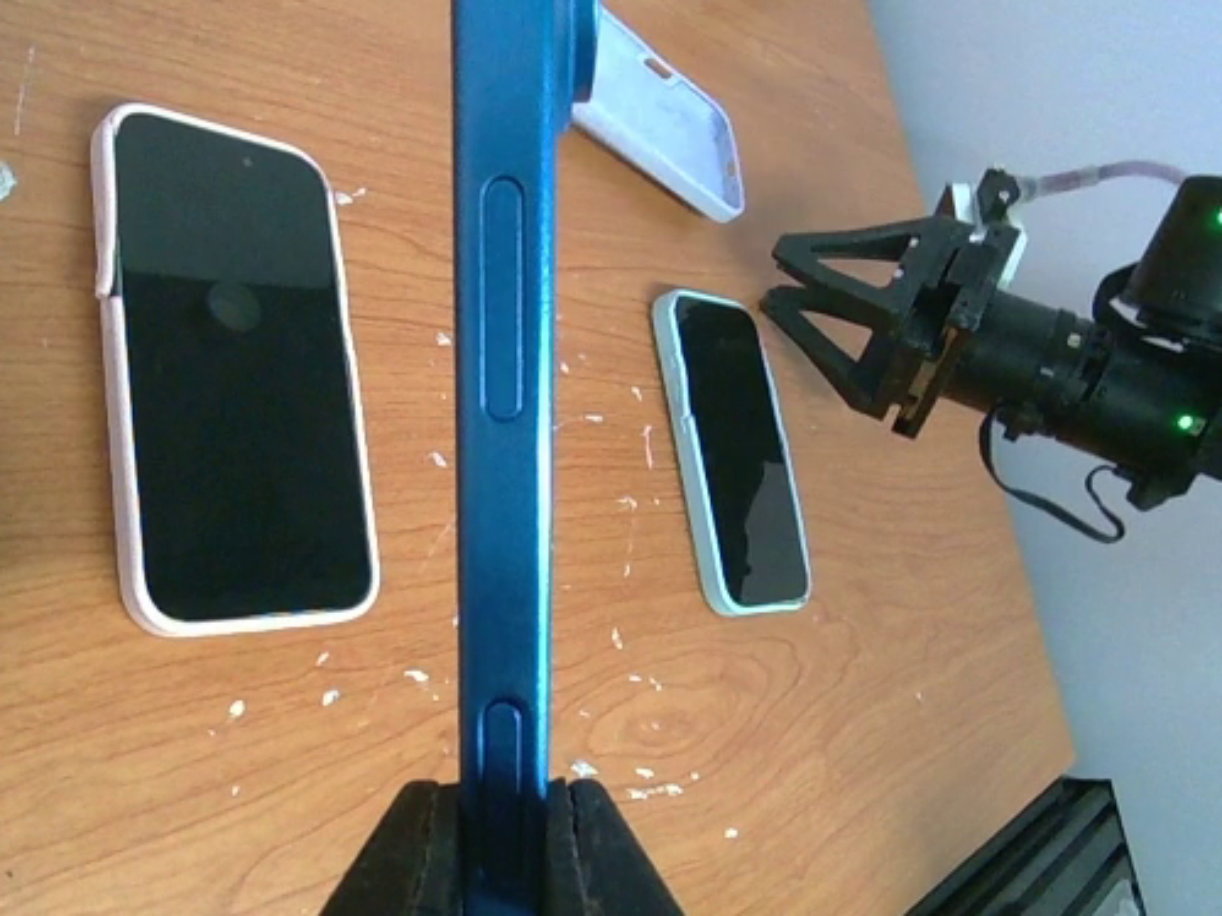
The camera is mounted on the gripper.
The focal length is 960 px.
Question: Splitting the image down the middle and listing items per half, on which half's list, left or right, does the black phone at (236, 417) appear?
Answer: Left

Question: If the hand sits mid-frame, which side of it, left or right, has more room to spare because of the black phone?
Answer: Right

